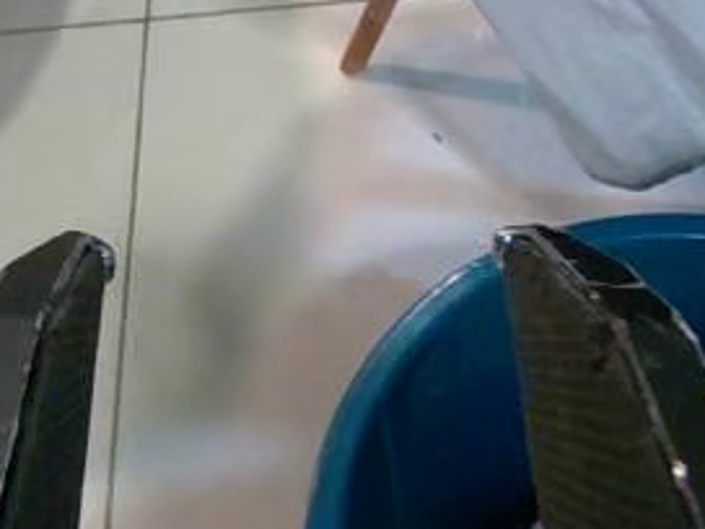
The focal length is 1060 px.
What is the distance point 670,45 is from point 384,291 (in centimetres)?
30.7

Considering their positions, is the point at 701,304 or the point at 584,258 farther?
the point at 701,304

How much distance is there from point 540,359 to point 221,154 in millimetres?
789

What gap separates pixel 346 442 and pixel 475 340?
89 millimetres

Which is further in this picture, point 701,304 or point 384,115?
point 384,115

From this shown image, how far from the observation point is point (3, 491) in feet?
0.233

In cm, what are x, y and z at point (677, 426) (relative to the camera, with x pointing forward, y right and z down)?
(8.1, 2.3, 1.1)

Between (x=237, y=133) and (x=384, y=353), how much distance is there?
491 mm

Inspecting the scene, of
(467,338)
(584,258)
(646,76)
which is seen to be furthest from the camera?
(646,76)

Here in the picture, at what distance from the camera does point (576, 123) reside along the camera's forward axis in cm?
60.9

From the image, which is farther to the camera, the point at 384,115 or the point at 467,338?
the point at 384,115

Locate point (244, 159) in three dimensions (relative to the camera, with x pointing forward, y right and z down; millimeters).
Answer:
(870, -88, -86)

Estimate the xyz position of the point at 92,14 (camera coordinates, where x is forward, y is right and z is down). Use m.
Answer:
(0.965, -0.243, -0.233)

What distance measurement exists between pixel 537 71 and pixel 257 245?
30.7 centimetres

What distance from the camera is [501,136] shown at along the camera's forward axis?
2.850 feet

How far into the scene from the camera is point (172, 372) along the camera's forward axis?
779 mm

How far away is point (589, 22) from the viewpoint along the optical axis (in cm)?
57.1

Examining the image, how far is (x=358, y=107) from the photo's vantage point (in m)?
0.891

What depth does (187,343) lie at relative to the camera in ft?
2.593

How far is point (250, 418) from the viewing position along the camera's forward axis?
758 millimetres

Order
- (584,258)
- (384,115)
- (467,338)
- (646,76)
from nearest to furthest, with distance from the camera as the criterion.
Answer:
(584,258)
(467,338)
(646,76)
(384,115)

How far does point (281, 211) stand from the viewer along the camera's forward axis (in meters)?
0.844

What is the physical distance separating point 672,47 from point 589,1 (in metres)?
0.049
